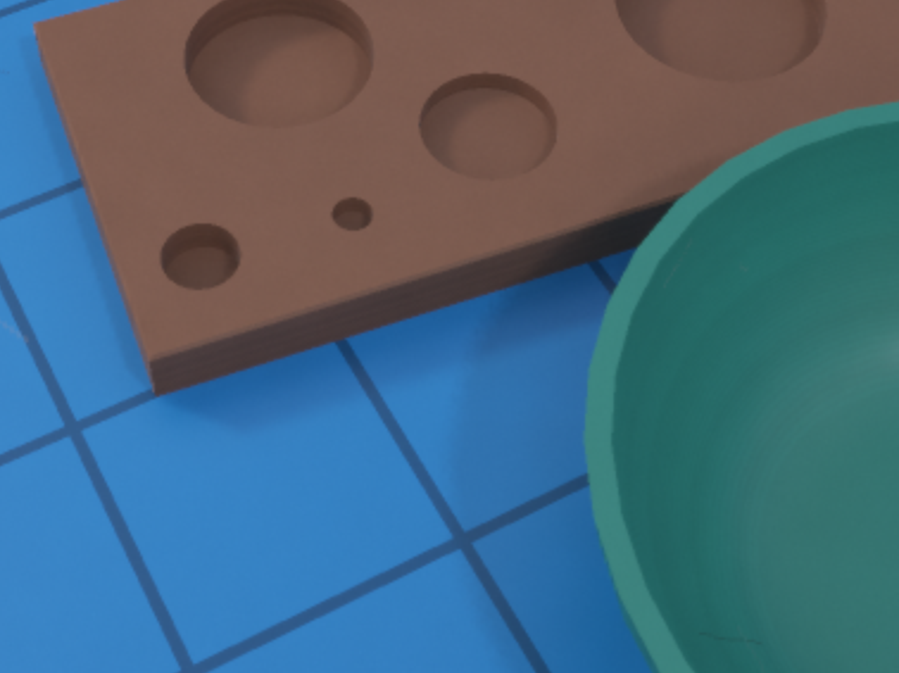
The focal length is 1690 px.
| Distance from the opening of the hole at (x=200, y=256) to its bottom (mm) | 6 mm |
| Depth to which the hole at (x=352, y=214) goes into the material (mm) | 3 mm |
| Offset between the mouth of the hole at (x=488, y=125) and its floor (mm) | 3 mm |
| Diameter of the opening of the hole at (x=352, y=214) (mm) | 6 mm |
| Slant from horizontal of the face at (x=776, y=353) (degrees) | 44° |
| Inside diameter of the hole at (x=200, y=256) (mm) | 11 mm |
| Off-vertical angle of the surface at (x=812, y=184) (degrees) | 18° |
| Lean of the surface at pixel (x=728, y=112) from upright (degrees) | 90° |
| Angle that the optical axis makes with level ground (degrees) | 58° |
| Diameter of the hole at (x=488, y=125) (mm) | 20 mm |
